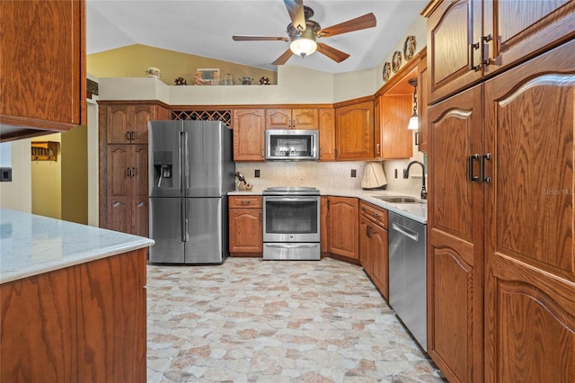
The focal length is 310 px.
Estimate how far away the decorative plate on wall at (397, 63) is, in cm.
305.1
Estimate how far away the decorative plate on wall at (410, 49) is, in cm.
270.8
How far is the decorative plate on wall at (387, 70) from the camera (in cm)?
337.3
